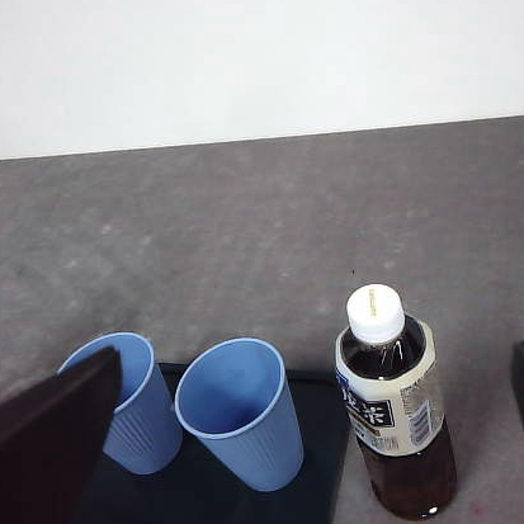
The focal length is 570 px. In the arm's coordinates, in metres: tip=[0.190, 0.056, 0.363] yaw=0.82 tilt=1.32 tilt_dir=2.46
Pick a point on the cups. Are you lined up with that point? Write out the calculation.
Cups: pixel (130, 419)
Going straight down, the gripper lands: below the picture
Offset right in the picture ≈ -0.210 m
Offset up in the picture ≈ 0.183 m
Picture right, in the arm's axes = (cos(yaw), sin(yaw)) = (cos(0.82), sin(0.82)) = (0.682, 0.731)
Picture up, in the arm's axes = (-sin(yaw), cos(yaw)) = (-0.731, 0.682)
Move = offset right × picture right + offset up × picture up = -0.210 × (0.682, 0.731) + 0.183 × (-0.731, 0.682) = (-0.277, -0.029) m
Target = tip + move = (0.190, 0.056) + (-0.277, -0.029) = (-0.087, 0.027) m
Length of the move = √((-0.277)² + (-0.029)²) = 0.279 m
Lined up (within 0.02 m)? 0.279 ≥ 0.02, so no
